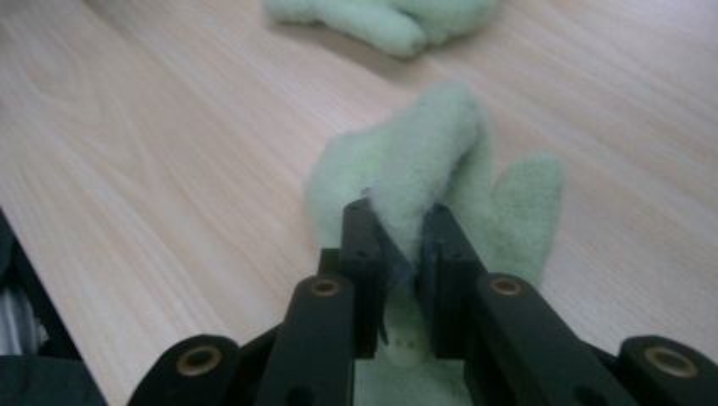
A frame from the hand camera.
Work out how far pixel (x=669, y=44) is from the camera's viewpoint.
149 millimeters
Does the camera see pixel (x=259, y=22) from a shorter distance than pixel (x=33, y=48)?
yes
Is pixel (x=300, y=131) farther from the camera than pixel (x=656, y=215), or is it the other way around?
pixel (x=300, y=131)
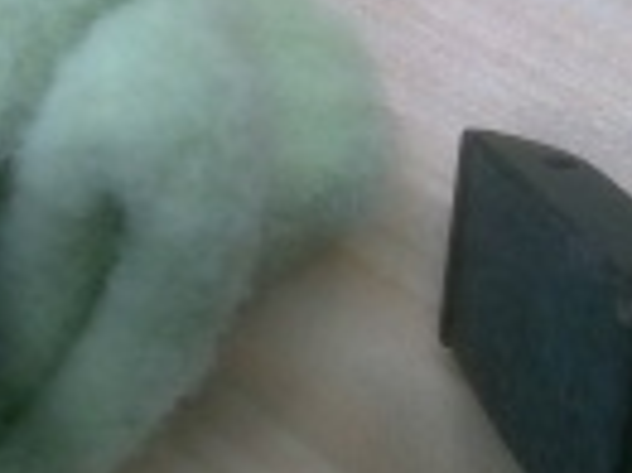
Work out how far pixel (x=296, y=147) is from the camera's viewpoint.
98 millimeters
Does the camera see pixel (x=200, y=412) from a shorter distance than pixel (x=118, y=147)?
no
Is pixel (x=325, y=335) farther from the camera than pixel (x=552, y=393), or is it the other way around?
pixel (x=325, y=335)
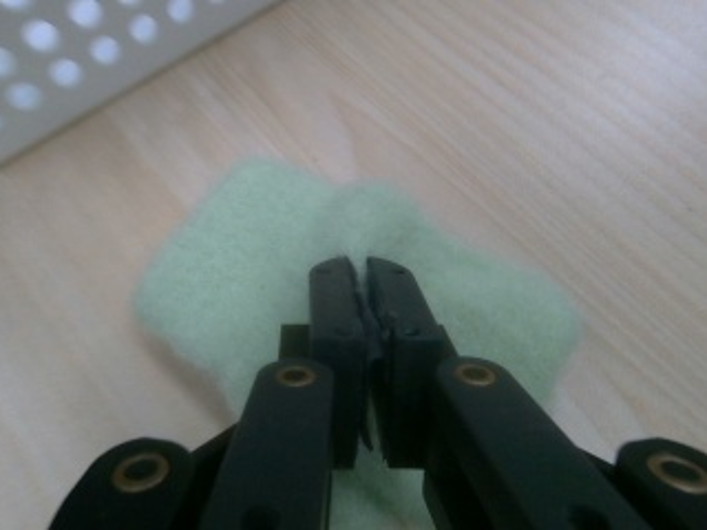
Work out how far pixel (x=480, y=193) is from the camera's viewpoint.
173 millimeters
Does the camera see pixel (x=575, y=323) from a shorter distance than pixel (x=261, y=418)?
no
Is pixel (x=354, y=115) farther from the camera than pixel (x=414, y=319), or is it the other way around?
pixel (x=354, y=115)
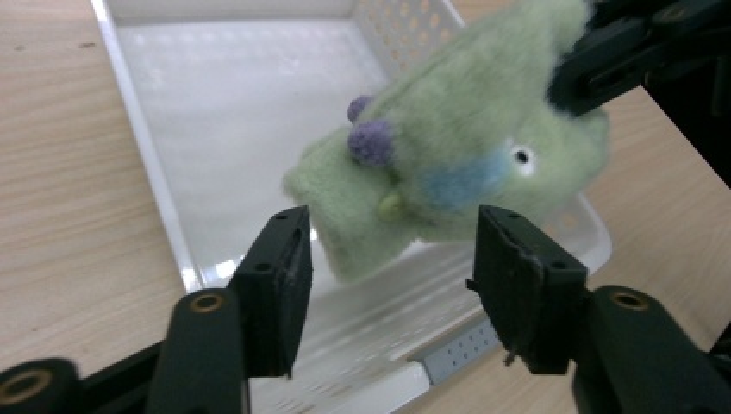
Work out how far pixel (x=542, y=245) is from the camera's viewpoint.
76 millimeters
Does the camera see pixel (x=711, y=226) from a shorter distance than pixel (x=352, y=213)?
no
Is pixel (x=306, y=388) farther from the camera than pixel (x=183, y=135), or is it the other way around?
pixel (x=183, y=135)
